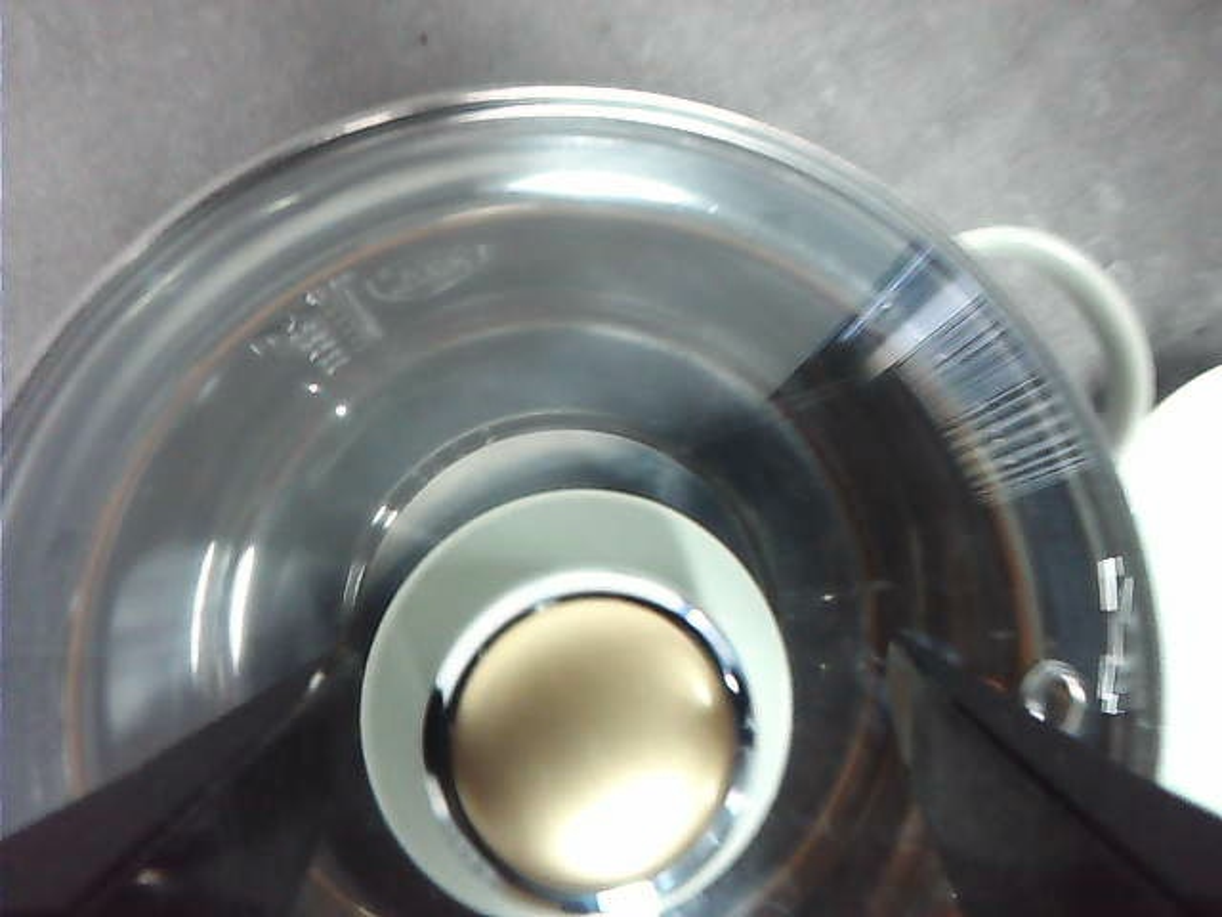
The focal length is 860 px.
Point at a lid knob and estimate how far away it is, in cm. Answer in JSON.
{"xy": [583, 734], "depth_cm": 11.6}
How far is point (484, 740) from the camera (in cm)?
11.5
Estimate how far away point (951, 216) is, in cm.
34.4
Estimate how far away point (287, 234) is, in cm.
16.9
